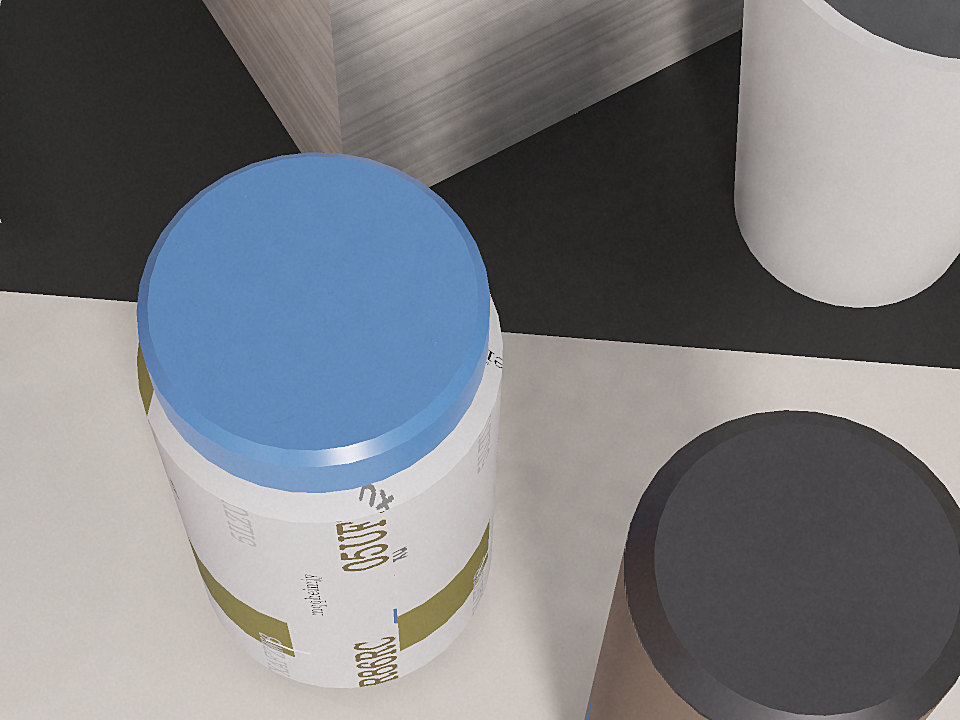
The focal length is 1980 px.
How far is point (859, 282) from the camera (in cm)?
44.3
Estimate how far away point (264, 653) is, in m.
0.403
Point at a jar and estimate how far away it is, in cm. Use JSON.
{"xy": [327, 411], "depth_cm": 31.0}
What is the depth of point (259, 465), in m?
0.311
